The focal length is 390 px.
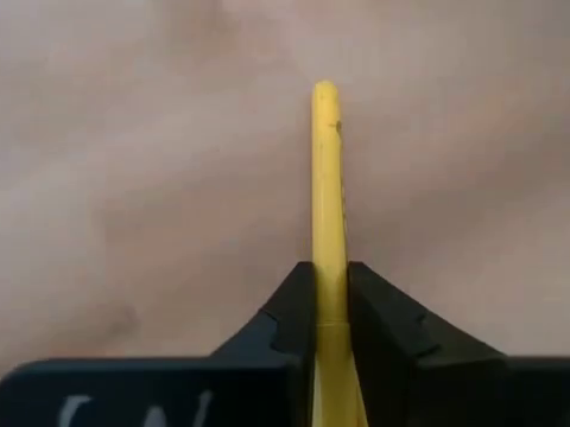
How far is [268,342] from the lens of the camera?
6.4 cm

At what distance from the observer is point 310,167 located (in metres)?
0.118

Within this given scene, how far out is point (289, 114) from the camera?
125 mm

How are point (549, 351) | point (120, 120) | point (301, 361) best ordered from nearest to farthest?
point (301, 361) → point (549, 351) → point (120, 120)

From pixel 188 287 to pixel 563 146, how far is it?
125 millimetres

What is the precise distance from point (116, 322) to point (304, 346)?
0.068m

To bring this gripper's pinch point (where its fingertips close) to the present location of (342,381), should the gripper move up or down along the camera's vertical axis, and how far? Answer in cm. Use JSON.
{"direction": "down", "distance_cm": 1.9}

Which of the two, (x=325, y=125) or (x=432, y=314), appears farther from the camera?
(x=325, y=125)

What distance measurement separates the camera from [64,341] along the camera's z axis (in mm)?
107

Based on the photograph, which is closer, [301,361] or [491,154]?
[301,361]

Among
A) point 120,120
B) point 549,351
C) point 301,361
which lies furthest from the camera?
point 120,120

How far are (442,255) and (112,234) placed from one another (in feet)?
0.320

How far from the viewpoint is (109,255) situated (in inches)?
4.46

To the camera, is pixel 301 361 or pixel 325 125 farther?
pixel 325 125

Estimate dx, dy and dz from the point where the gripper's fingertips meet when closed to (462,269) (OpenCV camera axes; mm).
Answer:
(38, -4, 1)

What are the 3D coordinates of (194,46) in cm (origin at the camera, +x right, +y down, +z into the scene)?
(-3.1, -5.7, 13.3)

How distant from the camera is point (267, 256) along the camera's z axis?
0.111 meters

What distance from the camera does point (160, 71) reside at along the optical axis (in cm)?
13.1

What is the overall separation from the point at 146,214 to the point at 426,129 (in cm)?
9.2

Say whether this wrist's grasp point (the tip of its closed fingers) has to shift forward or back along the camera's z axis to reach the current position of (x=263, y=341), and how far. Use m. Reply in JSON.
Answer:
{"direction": "back", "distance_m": 0.045}

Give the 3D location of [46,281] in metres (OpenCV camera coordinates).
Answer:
(-0.068, 0.020, 0.112)

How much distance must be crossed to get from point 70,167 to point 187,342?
2.59 inches

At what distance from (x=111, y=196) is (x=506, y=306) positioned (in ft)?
0.396

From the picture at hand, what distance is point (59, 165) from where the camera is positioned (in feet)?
0.400

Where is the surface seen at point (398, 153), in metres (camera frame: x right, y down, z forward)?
(0.036, -0.019, 0.120)

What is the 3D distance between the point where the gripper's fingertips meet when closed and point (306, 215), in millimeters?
21

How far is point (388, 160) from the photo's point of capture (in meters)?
0.120
